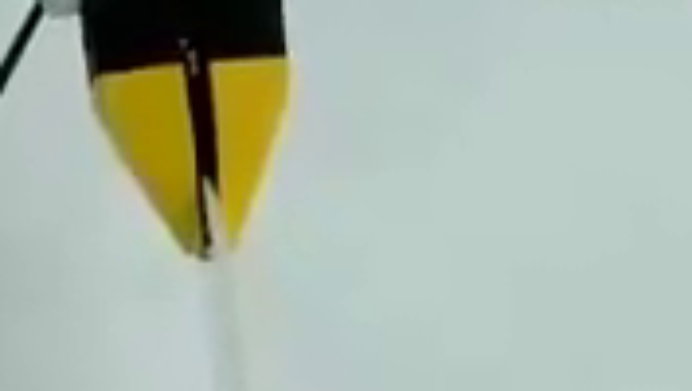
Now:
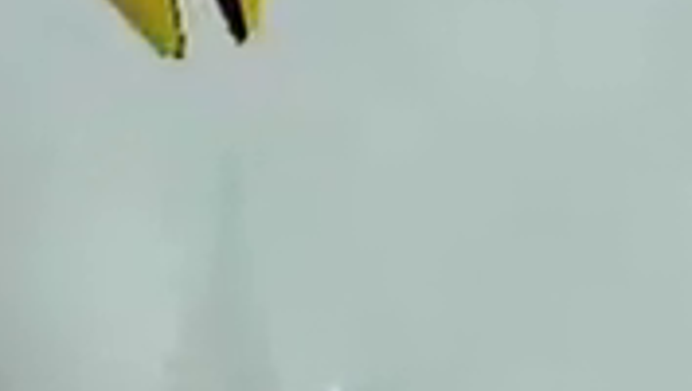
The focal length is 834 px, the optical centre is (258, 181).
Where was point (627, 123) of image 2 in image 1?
out of view
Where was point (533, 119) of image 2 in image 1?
[632, 205]
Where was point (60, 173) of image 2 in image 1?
[142, 260]
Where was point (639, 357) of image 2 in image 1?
out of view
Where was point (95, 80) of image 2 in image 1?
hidden
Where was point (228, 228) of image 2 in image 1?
[321, 329]
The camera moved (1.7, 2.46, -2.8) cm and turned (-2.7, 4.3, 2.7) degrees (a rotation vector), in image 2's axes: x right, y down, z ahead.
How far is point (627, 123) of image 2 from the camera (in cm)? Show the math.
Same point in image 1: out of view, so can't triangulate
Depth by eye ≈ 61.6 cm
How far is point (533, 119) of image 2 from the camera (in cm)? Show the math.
Same point in image 1: (632, 205)
Lens distortion: too large to triangulate
Depth by eye ≈ 57.3 cm
